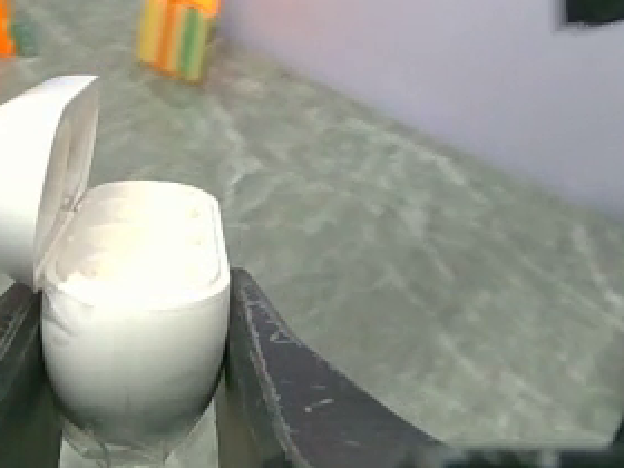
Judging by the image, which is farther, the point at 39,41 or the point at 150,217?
the point at 39,41

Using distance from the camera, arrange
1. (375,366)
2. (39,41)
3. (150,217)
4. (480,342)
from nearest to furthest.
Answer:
(150,217) < (375,366) < (480,342) < (39,41)

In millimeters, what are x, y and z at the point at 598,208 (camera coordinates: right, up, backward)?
(258, 25, -841)

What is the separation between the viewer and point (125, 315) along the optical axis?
0.329 ft

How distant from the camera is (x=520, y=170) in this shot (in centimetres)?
86.1

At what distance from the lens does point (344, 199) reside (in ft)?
2.35

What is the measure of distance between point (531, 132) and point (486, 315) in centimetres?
26.1

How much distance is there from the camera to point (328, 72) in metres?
0.92

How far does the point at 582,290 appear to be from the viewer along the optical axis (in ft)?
2.28

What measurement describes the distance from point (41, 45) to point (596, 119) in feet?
1.68

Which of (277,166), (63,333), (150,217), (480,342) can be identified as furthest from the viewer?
(277,166)

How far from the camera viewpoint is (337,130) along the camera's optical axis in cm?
80.5

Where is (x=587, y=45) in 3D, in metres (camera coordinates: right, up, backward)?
(0.235, 0.164, -0.784)

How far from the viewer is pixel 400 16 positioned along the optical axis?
0.85 meters

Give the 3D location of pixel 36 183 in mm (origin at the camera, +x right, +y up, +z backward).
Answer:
(-32, 6, -100)

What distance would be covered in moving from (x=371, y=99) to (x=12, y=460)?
0.84m

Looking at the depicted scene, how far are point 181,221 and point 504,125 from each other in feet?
2.49

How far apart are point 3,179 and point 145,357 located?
27mm

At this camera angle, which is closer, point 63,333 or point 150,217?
point 63,333

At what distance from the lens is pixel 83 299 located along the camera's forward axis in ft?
0.33

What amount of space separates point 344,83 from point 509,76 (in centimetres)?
17.0

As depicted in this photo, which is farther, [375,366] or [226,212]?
[226,212]

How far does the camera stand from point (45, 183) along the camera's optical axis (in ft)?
0.33
